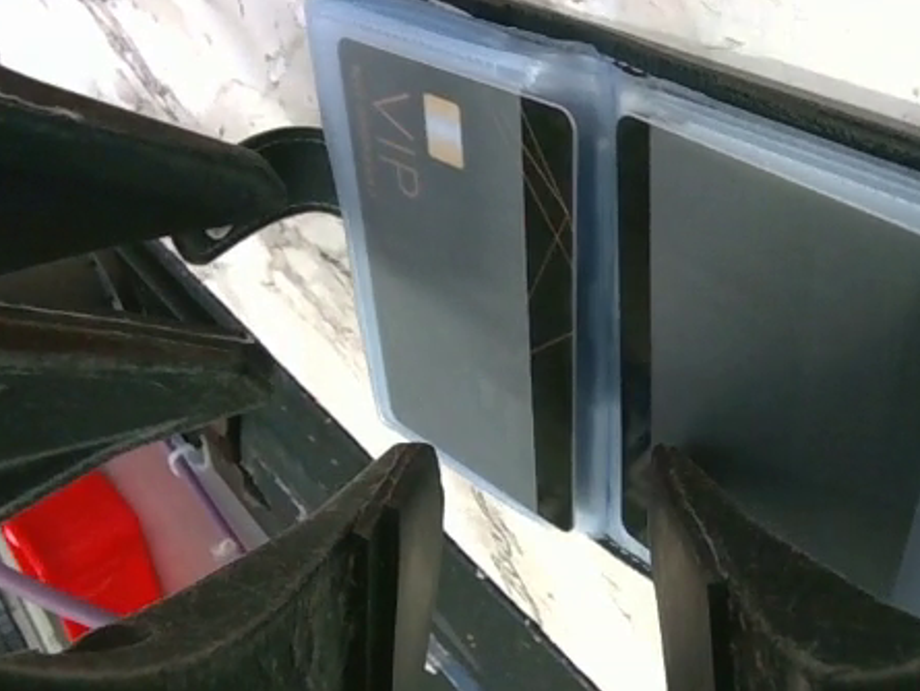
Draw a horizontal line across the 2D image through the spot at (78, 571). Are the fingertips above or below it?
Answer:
above
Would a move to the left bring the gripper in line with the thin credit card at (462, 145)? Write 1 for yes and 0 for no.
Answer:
1
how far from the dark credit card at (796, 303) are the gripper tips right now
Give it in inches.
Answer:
~2.2 in
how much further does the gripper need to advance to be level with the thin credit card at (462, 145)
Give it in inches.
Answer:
~1.4 in
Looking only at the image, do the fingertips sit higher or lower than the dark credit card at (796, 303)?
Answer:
lower
